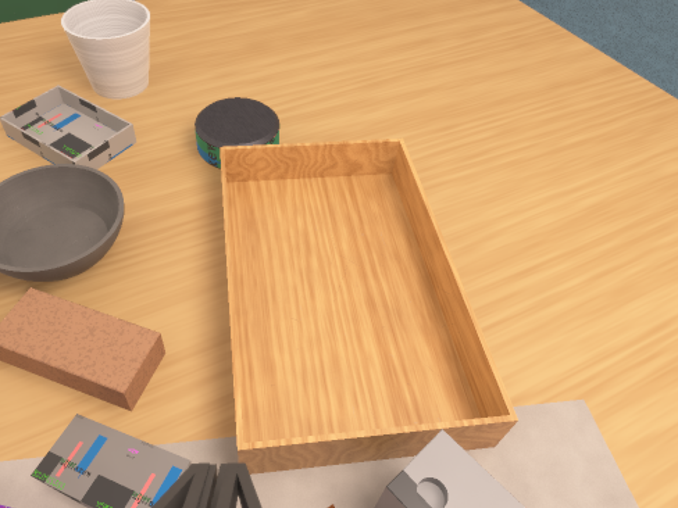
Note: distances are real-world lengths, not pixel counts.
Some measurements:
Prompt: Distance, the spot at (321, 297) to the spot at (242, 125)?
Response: 20.0 centimetres

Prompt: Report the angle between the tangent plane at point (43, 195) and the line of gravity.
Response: 31 deg

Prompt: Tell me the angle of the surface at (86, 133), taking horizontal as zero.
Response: 0 deg

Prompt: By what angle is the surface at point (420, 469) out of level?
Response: 1 deg

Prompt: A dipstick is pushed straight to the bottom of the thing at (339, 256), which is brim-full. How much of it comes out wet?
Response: 4.1 centimetres

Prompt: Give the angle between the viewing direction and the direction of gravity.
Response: 40 deg

